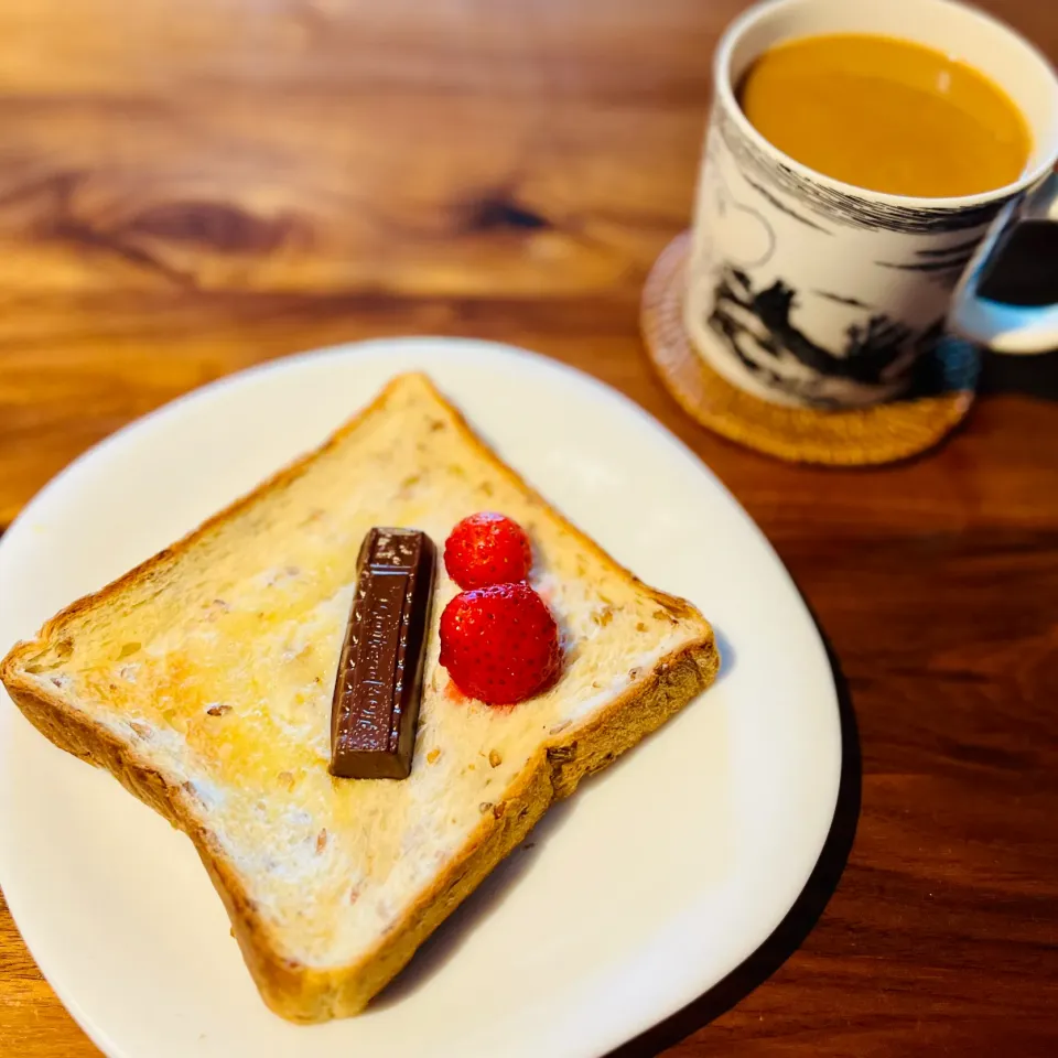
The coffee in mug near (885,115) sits 38 centimetres from the camera.
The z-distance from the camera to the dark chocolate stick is 34 centimetres.
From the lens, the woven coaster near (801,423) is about 42 centimetres away.
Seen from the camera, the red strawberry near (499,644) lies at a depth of 34 centimetres.
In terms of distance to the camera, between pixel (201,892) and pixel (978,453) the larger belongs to pixel (978,453).
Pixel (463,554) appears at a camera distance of 36 centimetres.
